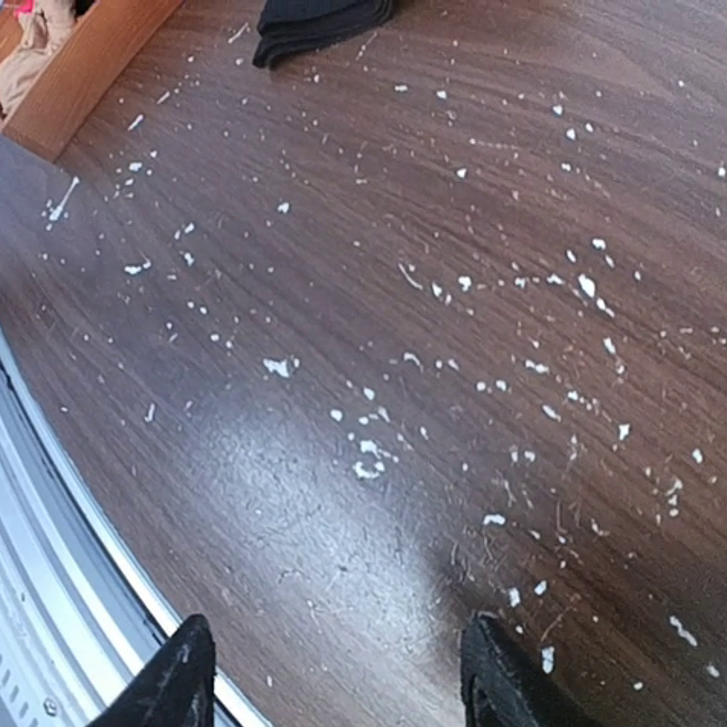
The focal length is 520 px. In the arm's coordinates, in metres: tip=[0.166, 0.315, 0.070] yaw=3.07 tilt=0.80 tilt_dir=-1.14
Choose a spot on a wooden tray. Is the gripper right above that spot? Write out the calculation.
Wooden tray: at (113, 31)
Going straight down, the gripper lands at: (428, 589)
Gap right in the image ≈ -0.171 m
Gap up in the image ≈ 0.316 m
Image right, in the arm's axes = (cos(yaw), sin(yaw)) = (cos(3.07), sin(3.07)) = (-0.997, 0.072)
Image up, in the arm's axes = (-sin(yaw), cos(yaw)) = (-0.072, -0.997)
Move = gap right × image right + gap up × image up = -0.171 × (-0.997, 0.072) + 0.316 × (-0.072, -0.997) = (0.148, -0.327) m
Target = tip + move = (0.166, 0.315) + (0.148, -0.327) = (0.314, -0.012) m
Distance to move = √(0.148² + (-0.327)²) = 0.359 m
Lined up (within 0.02 m)? 0.359 ≥ 0.02, so no
